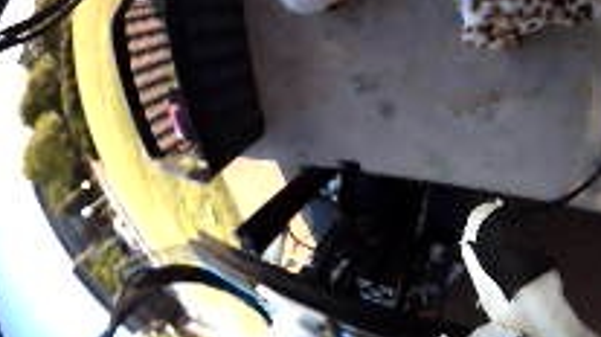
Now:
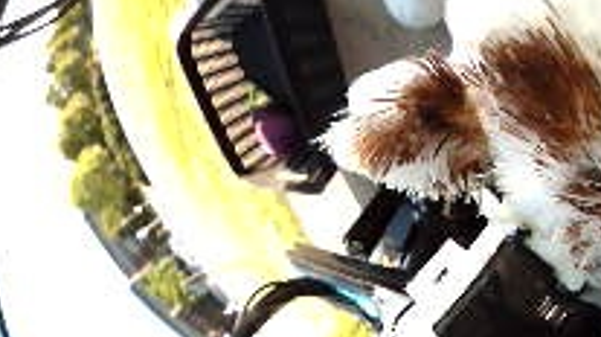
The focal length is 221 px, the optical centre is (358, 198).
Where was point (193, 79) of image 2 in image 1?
[121, 57]
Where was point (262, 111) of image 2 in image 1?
[179, 94]
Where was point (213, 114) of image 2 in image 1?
[133, 94]
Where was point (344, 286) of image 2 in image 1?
[233, 279]
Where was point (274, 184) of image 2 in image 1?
[178, 170]
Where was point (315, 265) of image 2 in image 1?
[211, 256]
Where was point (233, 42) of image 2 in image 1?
[163, 22]
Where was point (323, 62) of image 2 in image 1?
[223, 46]
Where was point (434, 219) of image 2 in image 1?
[346, 219]
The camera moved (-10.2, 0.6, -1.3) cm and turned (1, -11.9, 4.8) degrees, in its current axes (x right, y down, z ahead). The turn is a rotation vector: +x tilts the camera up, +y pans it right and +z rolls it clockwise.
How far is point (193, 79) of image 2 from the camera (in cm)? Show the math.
Match in image 1: (121, 57)
Lens distortion: too large to triangulate
Depth by eye ~ 35.1 cm
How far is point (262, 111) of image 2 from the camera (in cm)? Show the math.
Match in image 1: (179, 94)
Lens distortion: too large to triangulate
Depth by eye ~ 42.6 cm
